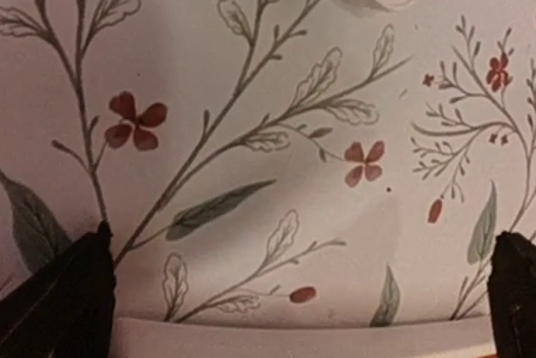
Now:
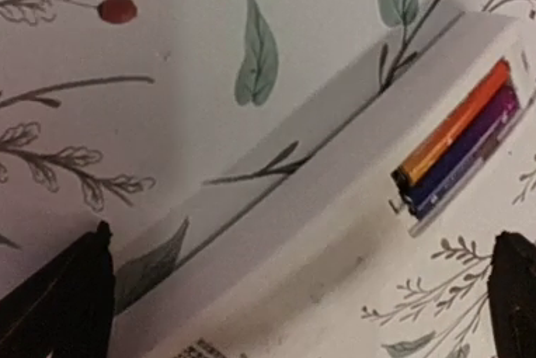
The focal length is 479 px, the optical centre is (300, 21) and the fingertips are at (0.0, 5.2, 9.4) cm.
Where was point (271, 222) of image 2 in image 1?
out of view
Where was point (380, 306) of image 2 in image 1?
out of view
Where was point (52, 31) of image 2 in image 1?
[256, 314]
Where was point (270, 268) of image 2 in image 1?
out of view
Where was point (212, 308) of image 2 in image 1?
out of view
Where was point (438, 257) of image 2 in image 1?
out of view
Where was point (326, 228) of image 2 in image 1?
out of view
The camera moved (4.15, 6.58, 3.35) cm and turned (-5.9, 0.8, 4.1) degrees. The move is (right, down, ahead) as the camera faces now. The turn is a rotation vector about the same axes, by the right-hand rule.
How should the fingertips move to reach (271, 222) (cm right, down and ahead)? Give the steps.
Same point in image 1: out of view, so can't triangulate
Depth ≈ 10.4 cm
Right of the camera ≈ -0.7 cm
Down from the camera ≈ 4.6 cm
From the fingertips = (right, down, depth) - fingertips = (-0.7, 4.6, 10.4) - (0.0, 5.2, 9.4) = (-0.7, -0.6, 1.0) cm
Between the fingers? maybe
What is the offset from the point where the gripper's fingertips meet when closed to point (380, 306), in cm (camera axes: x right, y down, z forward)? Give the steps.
Same point in image 1: out of view, so can't triangulate
Depth ≈ 13.8 cm
Right of the camera ≈ 2.7 cm
Down from the camera ≈ 9.4 cm
From the fingertips = (right, down, depth) - fingertips = (2.7, 9.4, 13.8) - (0.0, 5.2, 9.4) = (2.7, 4.2, 4.4) cm
Between the fingers? no
